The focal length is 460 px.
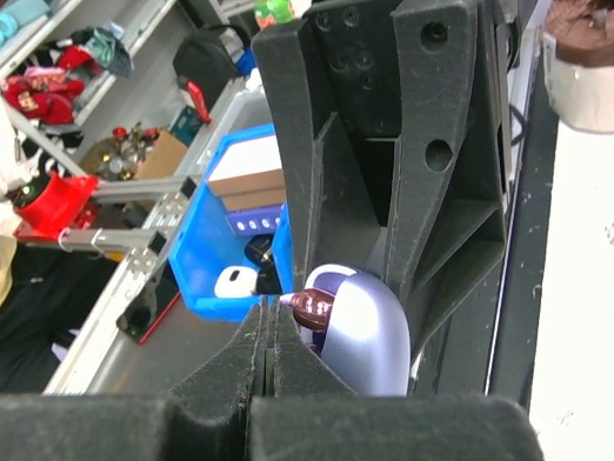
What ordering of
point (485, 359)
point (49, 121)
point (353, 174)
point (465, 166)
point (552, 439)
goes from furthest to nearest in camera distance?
1. point (49, 121)
2. point (485, 359)
3. point (552, 439)
4. point (353, 174)
5. point (465, 166)

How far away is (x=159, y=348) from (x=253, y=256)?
17.7 centimetres

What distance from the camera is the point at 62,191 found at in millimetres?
878

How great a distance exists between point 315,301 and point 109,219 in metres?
0.828

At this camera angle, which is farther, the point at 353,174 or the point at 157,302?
the point at 157,302

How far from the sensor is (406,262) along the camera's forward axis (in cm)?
14.5

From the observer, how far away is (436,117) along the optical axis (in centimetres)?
13.6

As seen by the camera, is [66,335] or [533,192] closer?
[533,192]

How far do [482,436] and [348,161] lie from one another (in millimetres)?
156

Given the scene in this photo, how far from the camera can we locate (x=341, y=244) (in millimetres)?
182

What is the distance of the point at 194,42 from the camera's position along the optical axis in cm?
204.8

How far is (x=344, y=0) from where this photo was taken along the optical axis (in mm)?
149

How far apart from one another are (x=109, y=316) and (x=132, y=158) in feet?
4.655

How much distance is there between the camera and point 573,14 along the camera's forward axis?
1.508ft

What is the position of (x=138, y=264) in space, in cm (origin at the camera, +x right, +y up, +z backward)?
(-27.0, -5.4, -72.7)

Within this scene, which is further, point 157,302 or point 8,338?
point 8,338

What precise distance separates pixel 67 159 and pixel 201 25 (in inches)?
53.20

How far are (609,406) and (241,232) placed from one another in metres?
0.429

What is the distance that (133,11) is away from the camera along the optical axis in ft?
7.805

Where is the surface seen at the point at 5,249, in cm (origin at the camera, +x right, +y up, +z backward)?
(-61.4, -3.9, -91.0)

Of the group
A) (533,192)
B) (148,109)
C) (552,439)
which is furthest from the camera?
(148,109)

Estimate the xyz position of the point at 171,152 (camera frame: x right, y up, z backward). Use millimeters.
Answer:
(-595, 341, -2018)

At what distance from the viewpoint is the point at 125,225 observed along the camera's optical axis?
828mm
